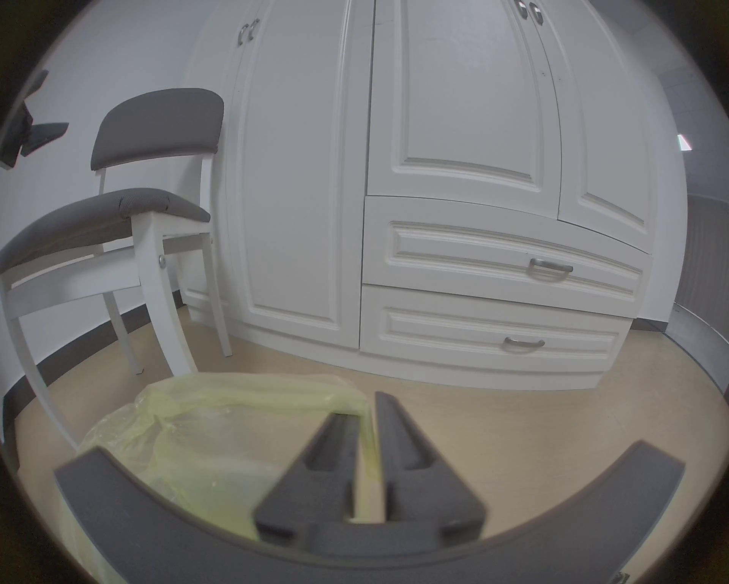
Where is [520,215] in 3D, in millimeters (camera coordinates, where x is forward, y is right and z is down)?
(302, 299, -147)

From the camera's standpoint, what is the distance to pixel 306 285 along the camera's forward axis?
1.547 ft

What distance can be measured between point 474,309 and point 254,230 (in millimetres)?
560

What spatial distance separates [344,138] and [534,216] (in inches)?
15.97

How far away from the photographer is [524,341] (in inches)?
14.94

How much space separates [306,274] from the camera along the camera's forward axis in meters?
0.462

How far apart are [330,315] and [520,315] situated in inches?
17.46

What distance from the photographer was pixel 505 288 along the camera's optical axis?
0.353m

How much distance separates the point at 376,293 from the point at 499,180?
0.341m

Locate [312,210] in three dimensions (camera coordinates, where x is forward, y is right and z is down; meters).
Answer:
(0.405, -0.114, -0.179)

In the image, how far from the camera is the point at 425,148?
31.2 centimetres

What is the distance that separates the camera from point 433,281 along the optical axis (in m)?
0.390

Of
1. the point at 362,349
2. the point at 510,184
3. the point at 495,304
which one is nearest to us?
the point at 510,184

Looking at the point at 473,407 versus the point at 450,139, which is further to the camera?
the point at 473,407

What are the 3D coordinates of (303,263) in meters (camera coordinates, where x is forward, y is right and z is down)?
(0.454, -0.144, -0.069)

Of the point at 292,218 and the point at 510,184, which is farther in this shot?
the point at 292,218

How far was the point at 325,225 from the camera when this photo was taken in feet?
1.346

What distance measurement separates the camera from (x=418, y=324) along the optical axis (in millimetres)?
434

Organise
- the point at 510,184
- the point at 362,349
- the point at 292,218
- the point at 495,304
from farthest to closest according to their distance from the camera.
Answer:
the point at 362,349
the point at 292,218
the point at 495,304
the point at 510,184

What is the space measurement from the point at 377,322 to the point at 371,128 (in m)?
0.416

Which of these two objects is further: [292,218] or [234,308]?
[234,308]

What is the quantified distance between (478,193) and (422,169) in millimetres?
117

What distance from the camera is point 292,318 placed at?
52.1 cm
